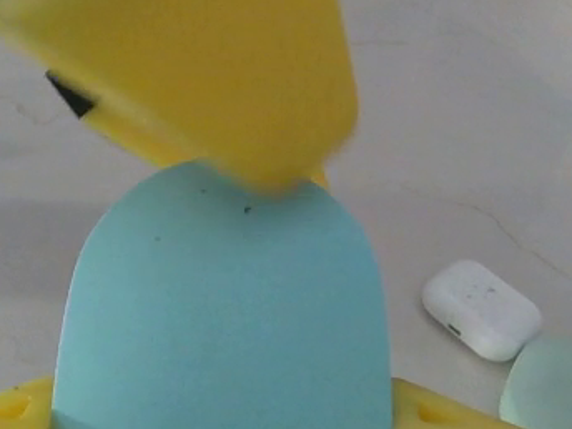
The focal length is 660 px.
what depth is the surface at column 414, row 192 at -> 45.7 cm
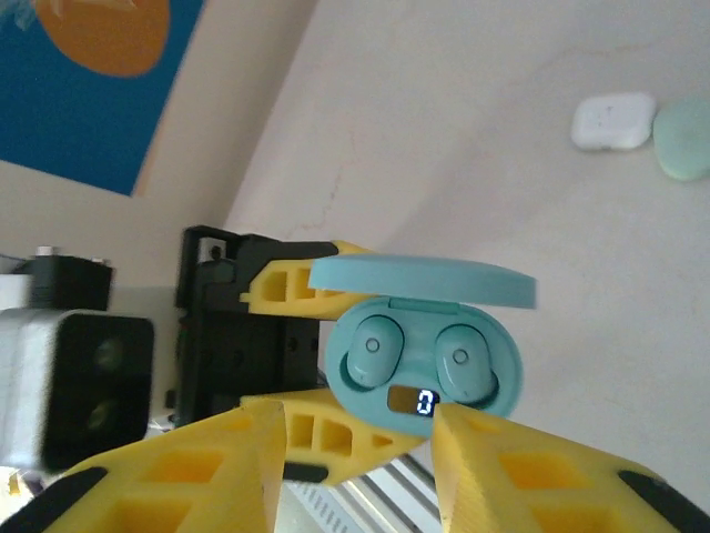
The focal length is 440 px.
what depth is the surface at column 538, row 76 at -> 41.7 cm
